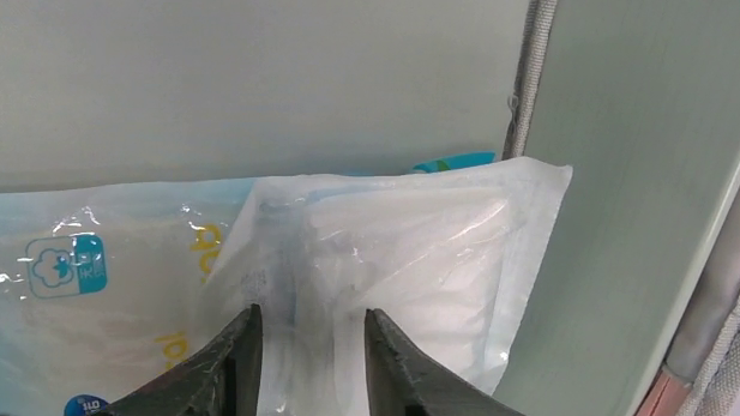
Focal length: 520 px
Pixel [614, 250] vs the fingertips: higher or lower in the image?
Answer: higher
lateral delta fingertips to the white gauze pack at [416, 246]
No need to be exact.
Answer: right 3cm
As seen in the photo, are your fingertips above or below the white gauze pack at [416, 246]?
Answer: below
